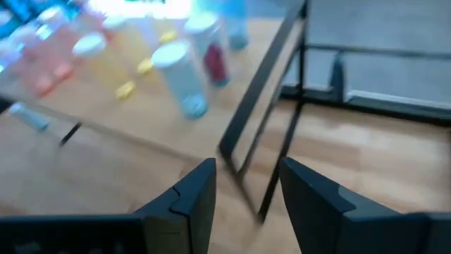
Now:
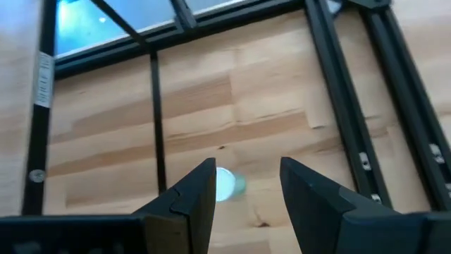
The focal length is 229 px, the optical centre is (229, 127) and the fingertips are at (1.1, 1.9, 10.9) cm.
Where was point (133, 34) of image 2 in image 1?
[303, 84]
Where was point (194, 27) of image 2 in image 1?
[345, 102]
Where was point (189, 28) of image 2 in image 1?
[341, 101]
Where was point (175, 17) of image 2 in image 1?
[335, 88]
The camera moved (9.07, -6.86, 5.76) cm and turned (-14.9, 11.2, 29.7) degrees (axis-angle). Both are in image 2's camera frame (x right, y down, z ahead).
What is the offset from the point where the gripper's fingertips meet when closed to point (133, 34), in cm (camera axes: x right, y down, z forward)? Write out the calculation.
Same point in image 1: (303, 84)
Lens distortion: small
Without the rotation = (303, 84) rotated by (14.9, -11.2, -29.7) degrees = (214, 0)
Parallax in x = 214 - 133 = 81 px
Pixels from centre = 214 - 229 = -15 px
Depth = (focal length * move right - pixels from centre * move ahead) / parallax = (229 * 9.07 - (-15) * 5.76) / 81 = (2077.03 - (-86.4)) / 81 = 2163.43 / 81 = 26.7 cm
Right of the camera = (x - centre x) * depth / focal length = (133 - 229) * 26.7 / 229 = -11.2 cm
Down from the camera = (y - centre y) * depth / focal length = (34 - 127) * 26.7 / 229 = -10.8 cm
From the fingertips = (right, down, depth) - fingertips = (-11.2, -10.8, 26.7) - (1.1, 1.9, 10.9) = (-12.3, -12.7, 15.8) cm
Between the fingers? no
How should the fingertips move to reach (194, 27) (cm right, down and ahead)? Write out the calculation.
Same point in image 1: (345, 102)
Lens distortion: small
Without the rotation = (345, 102) rotated by (14.9, -11.2, -29.7) degrees = (260, -1)
Parallax in x = 260 - 194 = 66 px
Pixels from centre = 260 - 229 = 31 px
Depth = (focal length * move right - pixels from centre * move ahead) / parallax = (229 * 9.07 - 31 * 5.76) / 66 = (2077.03 - 178.56) / 66 = 1898.47 / 66 = 28.8 cm
Right of the camera ≈ -4.5 cm
Down from the camera ≈ -12.7 cm
From the fingertips = (right, down, depth) - fingertips = (-4.5, -12.7, 28.8) - (1.1, 1.9, 10.9) = (-5.6, -14.6, 17.9) cm
Between the fingers? no
